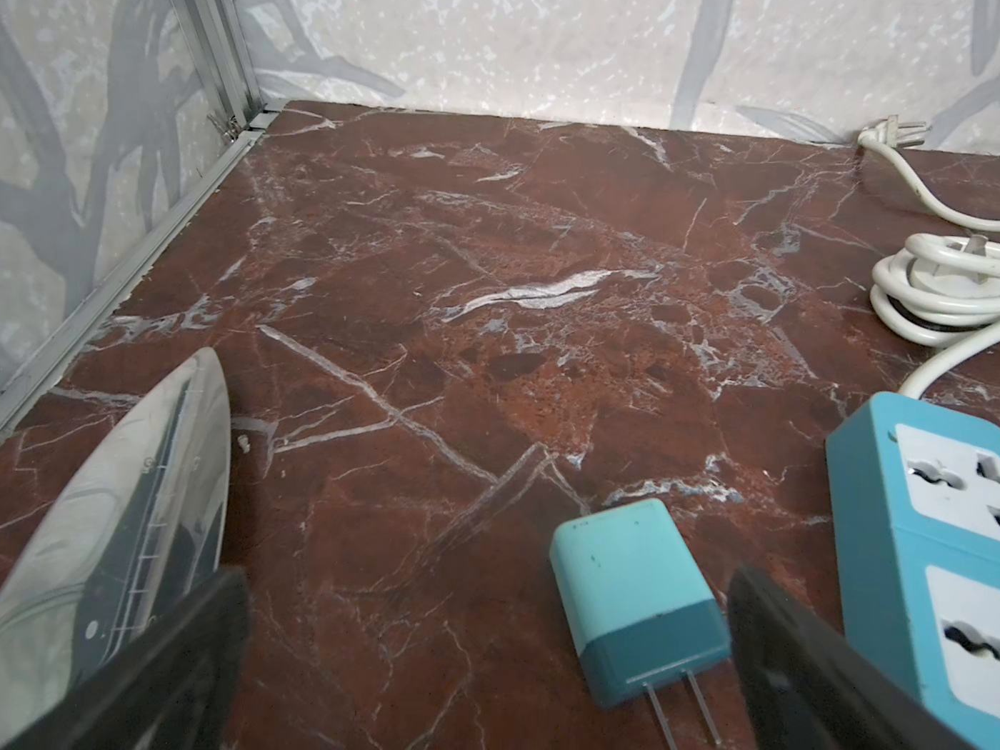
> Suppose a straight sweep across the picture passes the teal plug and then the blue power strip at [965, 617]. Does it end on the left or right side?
right
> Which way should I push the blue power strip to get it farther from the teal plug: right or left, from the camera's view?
right
